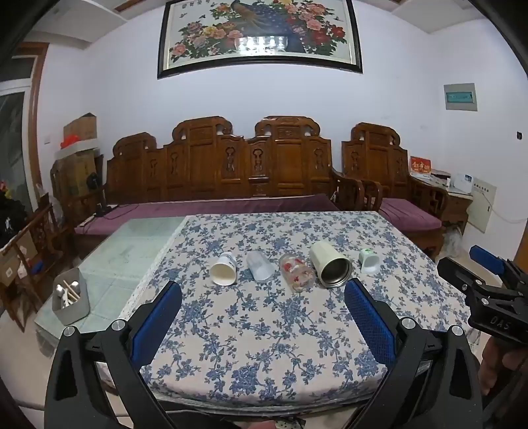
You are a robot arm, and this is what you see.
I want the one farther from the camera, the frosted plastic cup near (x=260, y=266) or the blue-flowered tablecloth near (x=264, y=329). the frosted plastic cup
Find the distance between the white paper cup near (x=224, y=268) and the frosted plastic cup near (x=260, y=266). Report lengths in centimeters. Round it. 10 centimetres
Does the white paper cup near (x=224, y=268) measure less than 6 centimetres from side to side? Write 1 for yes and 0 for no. 0
